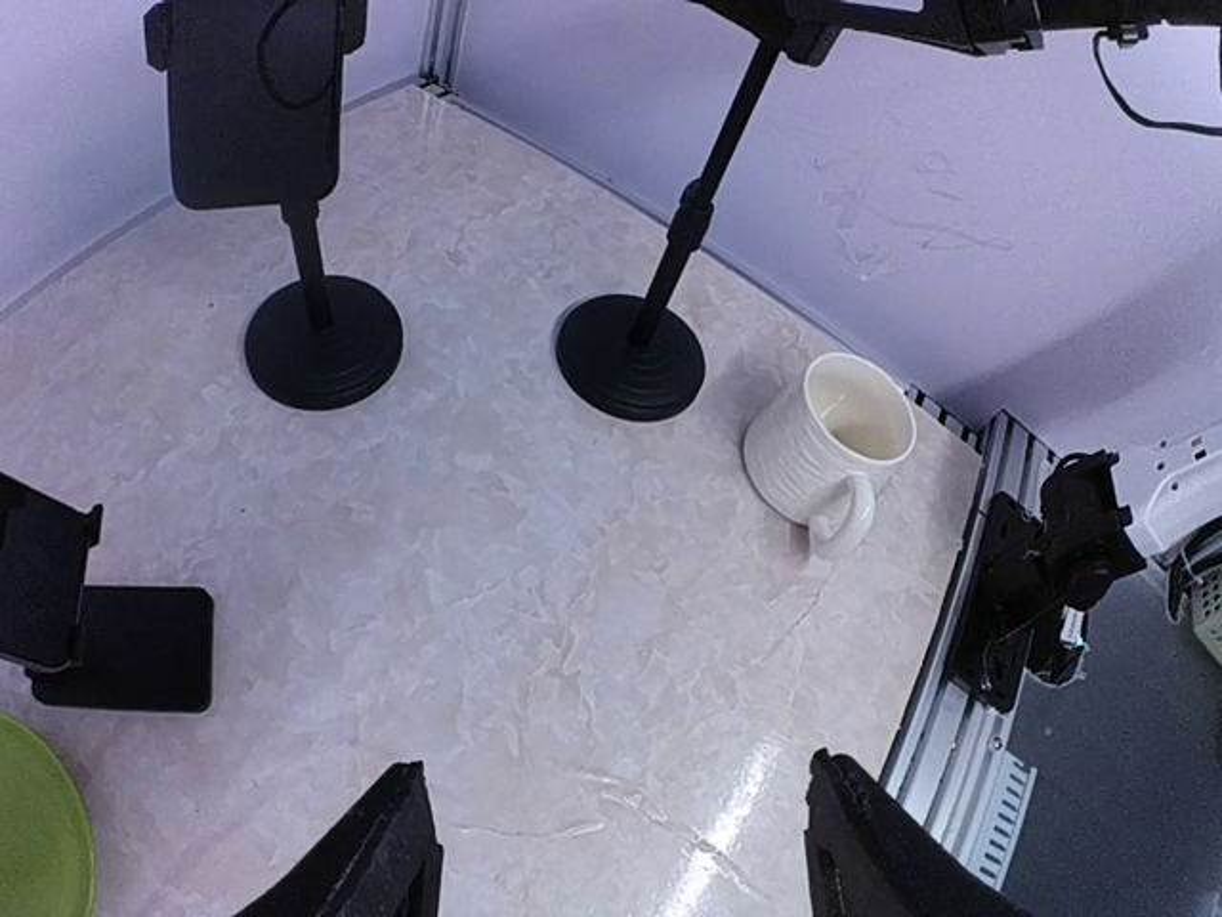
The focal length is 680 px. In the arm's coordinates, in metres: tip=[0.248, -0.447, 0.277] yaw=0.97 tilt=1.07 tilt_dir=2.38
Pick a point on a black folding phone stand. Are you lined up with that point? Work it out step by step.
Black folding phone stand: pixel (104, 648)
Spot straight below the gripper: (480, 836)
Error right in the picture ≈ -0.221 m
Error up in the picture ≈ 0.068 m
Picture right, in the arm's axes = (cos(yaw), sin(yaw)) = (cos(0.97), sin(0.97)) = (0.565, 0.825)
Picture up, in the arm's axes = (-sin(yaw), cos(yaw)) = (-0.825, 0.565)
Move = error right × picture right + error up × picture up = -0.221 × (0.565, 0.825) + 0.068 × (-0.825, 0.565) = (-0.181, -0.144) m
Target = tip + move = (0.248, -0.447) + (-0.181, -0.144) = (0.067, -0.591) m
Distance to move = √((-0.181)² + (-0.144)²) = 0.231 m
Lined up (within 0.02 m)? 0.231 ≥ 0.02, so no
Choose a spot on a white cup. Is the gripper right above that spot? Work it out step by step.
White cup: pixel (825, 447)
Spot straight below the gripper: (480, 836)
Error right in the picture ≈ 0.190 m
Error up in the picture ≈ 0.220 m
Picture right, in the arm's axes = (cos(yaw), sin(yaw)) = (cos(0.97), sin(0.97)) = (0.565, 0.825)
Picture up, in the arm's axes = (-sin(yaw), cos(yaw)) = (-0.825, 0.565)
Move = error right × picture right + error up × picture up = 0.190 × (0.565, 0.825) + 0.220 × (-0.825, 0.565) = (-0.074, 0.281) m
Target = tip + move = (0.248, -0.447) + (-0.074, 0.281) = (0.174, -0.166) m
Distance to move = √((-0.074)² + 0.281²) = 0.291 m
Lined up (within 0.02 m)? 0.291 ≥ 0.02, so no
